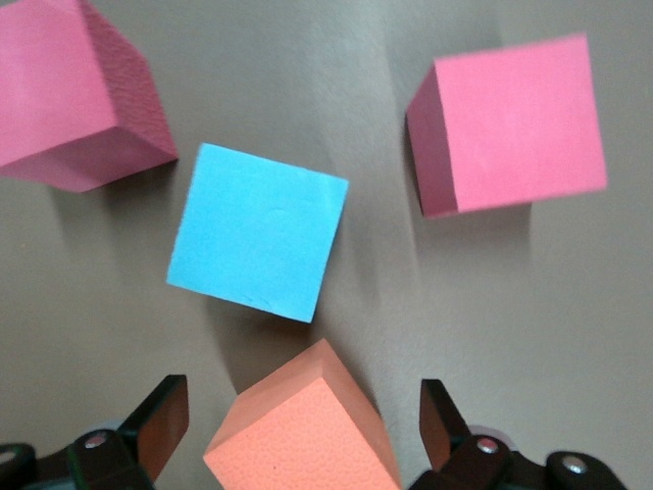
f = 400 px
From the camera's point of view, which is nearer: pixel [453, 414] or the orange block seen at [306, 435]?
pixel [453, 414]
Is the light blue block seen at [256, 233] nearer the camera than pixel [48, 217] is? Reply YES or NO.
YES
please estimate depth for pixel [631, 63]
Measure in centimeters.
21.2 cm
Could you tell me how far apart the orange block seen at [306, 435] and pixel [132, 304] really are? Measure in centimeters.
12.6 cm
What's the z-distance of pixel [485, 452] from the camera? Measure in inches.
4.0 in
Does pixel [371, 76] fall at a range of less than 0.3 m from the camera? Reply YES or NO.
YES
